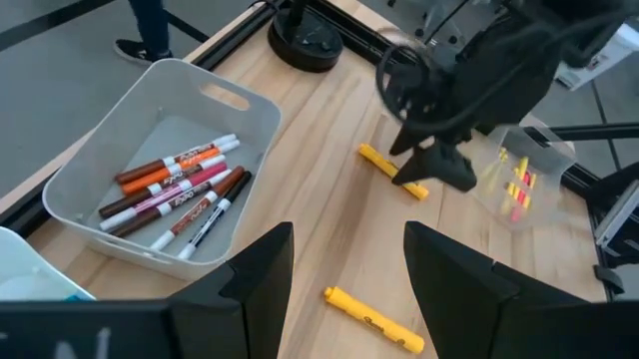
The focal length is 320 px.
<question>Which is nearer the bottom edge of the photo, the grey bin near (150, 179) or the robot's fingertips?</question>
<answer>The robot's fingertips</answer>
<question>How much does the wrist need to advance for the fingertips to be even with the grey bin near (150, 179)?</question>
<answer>~21.0 cm</answer>
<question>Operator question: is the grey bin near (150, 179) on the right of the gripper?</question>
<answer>Nope</answer>
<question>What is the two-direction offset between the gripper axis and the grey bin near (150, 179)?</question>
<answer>18.5 cm left, 5.3 cm down</answer>
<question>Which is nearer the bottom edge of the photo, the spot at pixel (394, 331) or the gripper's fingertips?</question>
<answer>The spot at pixel (394, 331)</answer>
